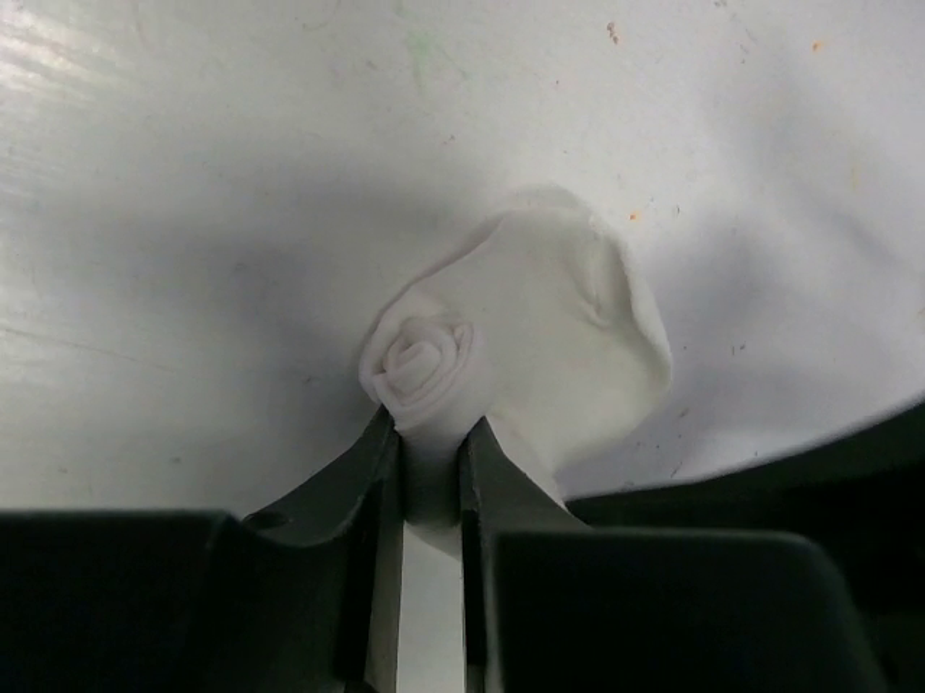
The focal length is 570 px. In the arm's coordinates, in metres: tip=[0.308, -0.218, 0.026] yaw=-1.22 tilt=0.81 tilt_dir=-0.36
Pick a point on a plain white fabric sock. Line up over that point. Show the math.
Plain white fabric sock: at (544, 316)
Going straight down, the gripper lands at: (406, 397)
Gap right in the image: about 0.035 m
Gap up in the image: about 0.022 m
Image right, in the arm's axes = (cos(yaw), sin(yaw)) = (cos(-1.22), sin(-1.22)) = (0.344, -0.939)
Image up, in the arm's axes = (-sin(yaw), cos(yaw)) = (0.939, 0.344)
Move = gap right * image right + gap up * image up = 0.035 * (0.344, -0.939) + 0.022 * (0.939, 0.344) = (0.033, -0.025) m
Target = tip + move = (0.308, -0.218) + (0.033, -0.025) = (0.341, -0.243) m
Length of the move = sqrt(0.033^2 + (-0.025)^2) = 0.041 m
Lined up to begin with (within 0.02 m)? 0.041 >= 0.02, so no
